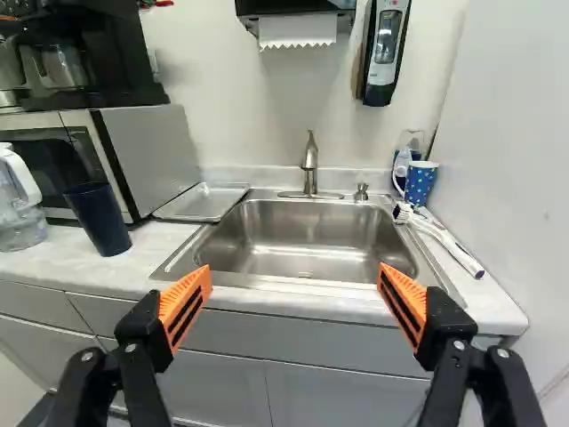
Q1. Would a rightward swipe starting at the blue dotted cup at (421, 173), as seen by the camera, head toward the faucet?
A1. no

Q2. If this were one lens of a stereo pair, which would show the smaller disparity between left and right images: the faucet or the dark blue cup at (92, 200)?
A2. the faucet

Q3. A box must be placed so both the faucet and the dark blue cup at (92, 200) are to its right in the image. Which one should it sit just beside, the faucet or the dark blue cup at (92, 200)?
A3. the dark blue cup

